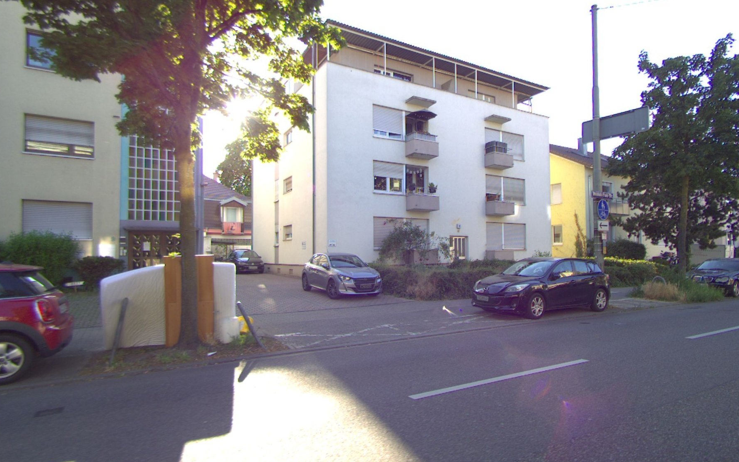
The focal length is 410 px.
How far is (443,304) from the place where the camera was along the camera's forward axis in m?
11.8

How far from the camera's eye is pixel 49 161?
556 inches

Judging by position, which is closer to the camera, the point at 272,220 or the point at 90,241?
the point at 90,241

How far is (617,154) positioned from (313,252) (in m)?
14.6

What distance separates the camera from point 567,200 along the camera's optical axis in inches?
1211

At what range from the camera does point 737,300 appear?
40.3 feet

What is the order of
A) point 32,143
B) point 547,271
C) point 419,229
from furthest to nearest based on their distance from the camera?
point 419,229 > point 32,143 > point 547,271

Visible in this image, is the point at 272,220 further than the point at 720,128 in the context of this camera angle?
Yes

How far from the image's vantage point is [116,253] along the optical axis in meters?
14.9

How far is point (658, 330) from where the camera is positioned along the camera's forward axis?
7.67 meters

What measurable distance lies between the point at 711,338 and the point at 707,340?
25 centimetres

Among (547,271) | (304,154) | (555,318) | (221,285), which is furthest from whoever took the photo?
(304,154)

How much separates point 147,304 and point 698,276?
17874 mm

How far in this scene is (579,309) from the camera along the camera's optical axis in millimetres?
10779

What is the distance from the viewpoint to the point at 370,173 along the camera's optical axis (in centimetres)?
2103

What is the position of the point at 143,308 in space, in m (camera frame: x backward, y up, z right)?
(-6.89, -1.24, -3.76)

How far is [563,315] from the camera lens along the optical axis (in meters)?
10.0

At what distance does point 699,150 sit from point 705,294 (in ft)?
15.7

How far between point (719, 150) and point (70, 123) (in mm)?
22049

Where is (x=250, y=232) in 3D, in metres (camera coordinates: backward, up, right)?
(-32.51, -0.12, -9.35)

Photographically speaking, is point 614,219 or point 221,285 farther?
point 614,219

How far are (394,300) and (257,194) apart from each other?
21049 millimetres

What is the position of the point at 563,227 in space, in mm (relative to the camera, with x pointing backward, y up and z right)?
(-31006, 230, 15009)
